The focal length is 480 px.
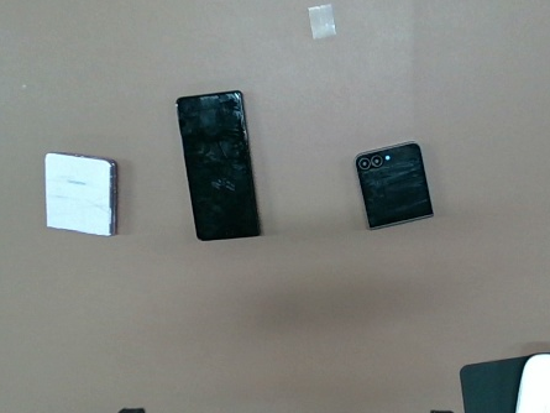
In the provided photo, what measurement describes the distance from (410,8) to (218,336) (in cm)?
42.2

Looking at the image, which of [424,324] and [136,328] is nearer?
[424,324]

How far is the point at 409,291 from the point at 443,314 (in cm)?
5.0

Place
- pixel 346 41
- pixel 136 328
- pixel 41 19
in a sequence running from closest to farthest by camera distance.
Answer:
pixel 346 41, pixel 41 19, pixel 136 328

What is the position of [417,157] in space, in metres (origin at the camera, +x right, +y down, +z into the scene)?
(0.152, -0.052, 0.505)

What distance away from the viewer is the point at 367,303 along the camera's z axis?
548mm

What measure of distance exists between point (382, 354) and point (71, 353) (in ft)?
1.263

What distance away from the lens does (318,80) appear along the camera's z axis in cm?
50.7

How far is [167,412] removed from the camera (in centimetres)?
60.8

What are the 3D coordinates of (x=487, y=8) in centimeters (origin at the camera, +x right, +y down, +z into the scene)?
(21.2, -19.8, 47.2)

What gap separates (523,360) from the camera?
53.4cm

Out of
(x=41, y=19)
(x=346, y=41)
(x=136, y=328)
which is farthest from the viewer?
(x=136, y=328)

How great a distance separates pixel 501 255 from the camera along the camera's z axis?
51.8 centimetres

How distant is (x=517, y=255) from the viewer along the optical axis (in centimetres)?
51.6

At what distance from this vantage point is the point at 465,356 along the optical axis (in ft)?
1.791

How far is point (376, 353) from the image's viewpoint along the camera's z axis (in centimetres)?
55.9

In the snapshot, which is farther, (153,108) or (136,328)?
(136,328)

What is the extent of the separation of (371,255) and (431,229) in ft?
0.242

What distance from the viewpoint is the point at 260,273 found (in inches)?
21.92

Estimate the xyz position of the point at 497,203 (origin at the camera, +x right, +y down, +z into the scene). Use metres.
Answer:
(0.245, -0.004, 0.508)

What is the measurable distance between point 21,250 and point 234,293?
0.836 ft

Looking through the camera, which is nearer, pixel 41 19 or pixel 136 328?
pixel 41 19

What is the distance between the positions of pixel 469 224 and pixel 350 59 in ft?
0.720
